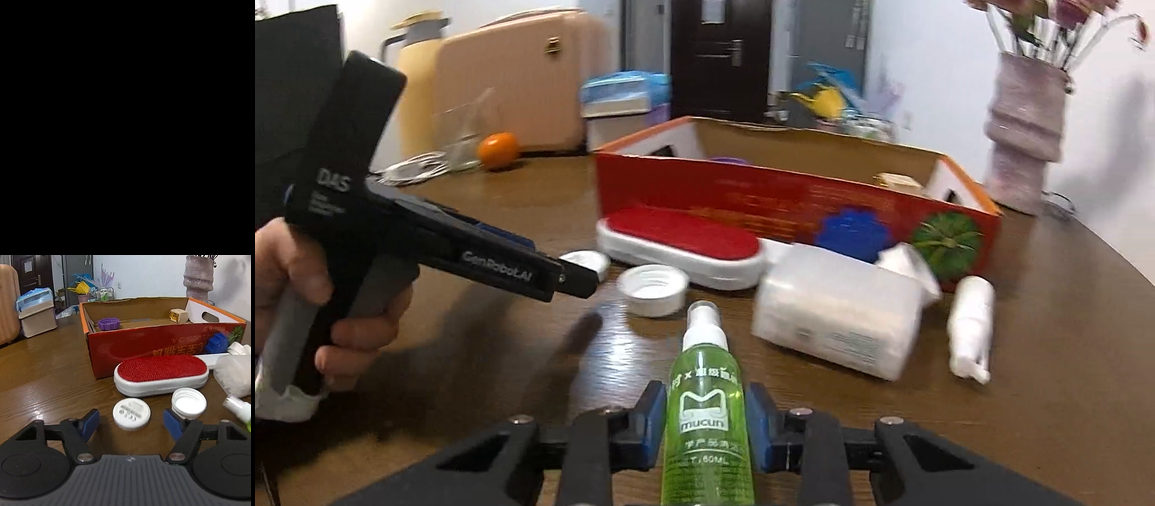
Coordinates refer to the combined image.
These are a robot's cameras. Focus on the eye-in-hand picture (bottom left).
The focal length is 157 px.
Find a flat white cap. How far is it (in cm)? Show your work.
Pixel: (131, 415)
Edges: (113, 419), (149, 408)
Span in pixels = √((149 - 113)² + (419 - 408)²) = 38 px
Real span ≈ 4.0 cm
Distance = focal length × real span / span in pixels = 157 × 4.0 / 38 = 16.5 cm
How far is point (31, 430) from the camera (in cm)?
7.9
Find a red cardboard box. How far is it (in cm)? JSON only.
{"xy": [153, 342], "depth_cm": 21.2}
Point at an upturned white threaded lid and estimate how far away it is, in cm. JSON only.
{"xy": [188, 402], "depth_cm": 16.4}
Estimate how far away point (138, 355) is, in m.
0.216
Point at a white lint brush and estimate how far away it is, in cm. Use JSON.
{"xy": [162, 374], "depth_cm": 18.5}
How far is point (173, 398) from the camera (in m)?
0.168
